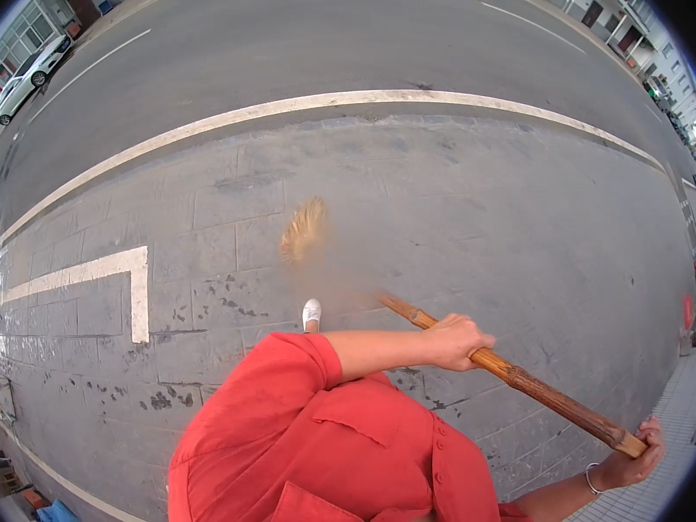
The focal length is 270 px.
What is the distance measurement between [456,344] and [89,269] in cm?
240.9

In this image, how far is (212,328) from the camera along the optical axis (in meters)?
1.315

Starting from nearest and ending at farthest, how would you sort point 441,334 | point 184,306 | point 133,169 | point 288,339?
point 288,339, point 441,334, point 184,306, point 133,169

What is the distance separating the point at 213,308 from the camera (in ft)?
4.432

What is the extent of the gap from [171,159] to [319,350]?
2.082m

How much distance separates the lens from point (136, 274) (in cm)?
137.7

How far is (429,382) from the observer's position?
4.226ft

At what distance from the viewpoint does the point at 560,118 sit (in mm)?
2020

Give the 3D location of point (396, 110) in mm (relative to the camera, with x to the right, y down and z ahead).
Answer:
(390, -1166, 1822)

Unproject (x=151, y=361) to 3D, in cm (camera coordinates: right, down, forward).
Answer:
(-119.3, 61.5, 123.4)

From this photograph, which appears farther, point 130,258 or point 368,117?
point 368,117

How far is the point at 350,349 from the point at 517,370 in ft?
0.782

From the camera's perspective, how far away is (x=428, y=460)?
19.8cm

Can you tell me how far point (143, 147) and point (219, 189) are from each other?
1.085 m

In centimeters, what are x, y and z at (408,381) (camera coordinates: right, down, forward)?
(33.0, 63.6, 129.8)

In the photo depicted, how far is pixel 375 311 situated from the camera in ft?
4.432

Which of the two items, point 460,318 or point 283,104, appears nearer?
point 460,318

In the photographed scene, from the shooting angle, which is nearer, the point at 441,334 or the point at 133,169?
the point at 441,334

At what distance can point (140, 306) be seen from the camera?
4.379ft

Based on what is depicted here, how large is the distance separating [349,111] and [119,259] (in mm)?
2000

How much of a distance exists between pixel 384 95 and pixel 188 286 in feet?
6.595

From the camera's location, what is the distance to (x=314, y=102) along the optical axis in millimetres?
1792

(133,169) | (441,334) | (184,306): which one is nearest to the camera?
(441,334)
